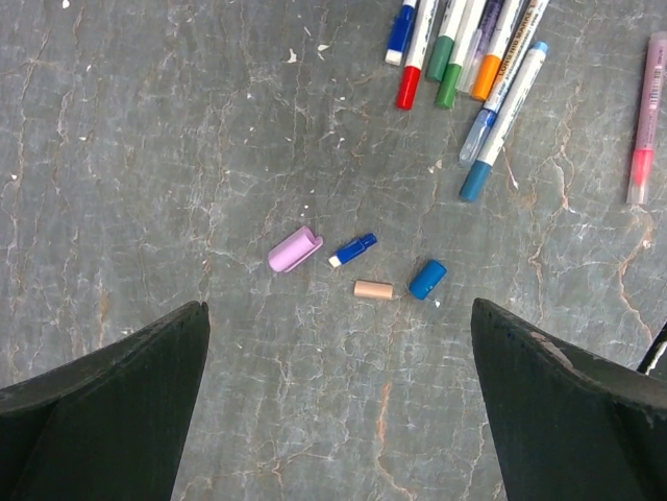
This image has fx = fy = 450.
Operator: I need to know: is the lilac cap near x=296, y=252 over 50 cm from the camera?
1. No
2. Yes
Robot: 1.
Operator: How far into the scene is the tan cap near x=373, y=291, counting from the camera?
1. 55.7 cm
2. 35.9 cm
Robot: 2.
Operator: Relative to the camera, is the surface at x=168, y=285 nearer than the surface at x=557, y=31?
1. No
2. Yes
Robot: 1.
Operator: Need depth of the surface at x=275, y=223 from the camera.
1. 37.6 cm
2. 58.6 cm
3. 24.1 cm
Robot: 1.
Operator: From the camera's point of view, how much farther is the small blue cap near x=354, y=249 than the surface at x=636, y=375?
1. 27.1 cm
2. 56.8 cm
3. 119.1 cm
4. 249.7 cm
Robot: 1.
